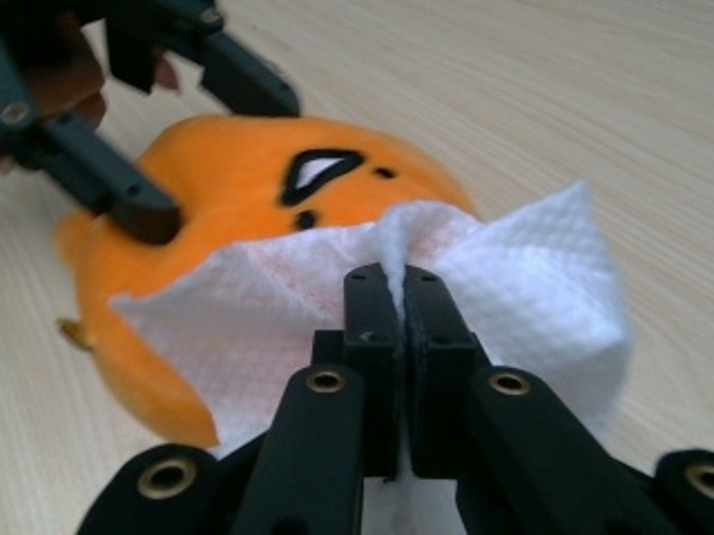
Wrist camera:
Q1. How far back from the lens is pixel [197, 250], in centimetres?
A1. 11.2

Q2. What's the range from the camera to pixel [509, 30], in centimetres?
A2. 38.7

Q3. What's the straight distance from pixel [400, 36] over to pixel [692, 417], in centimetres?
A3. 32.9

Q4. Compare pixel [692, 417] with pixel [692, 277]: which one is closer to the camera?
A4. pixel [692, 417]

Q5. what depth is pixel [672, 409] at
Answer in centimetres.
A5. 18.0

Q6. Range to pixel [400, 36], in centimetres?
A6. 38.6

